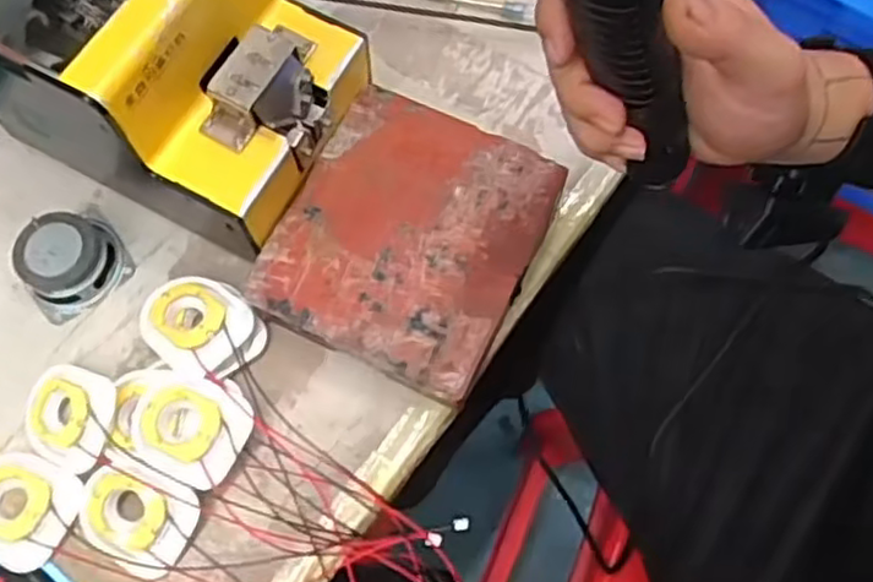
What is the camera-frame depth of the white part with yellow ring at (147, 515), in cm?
39.9
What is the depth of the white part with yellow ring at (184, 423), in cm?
41.0
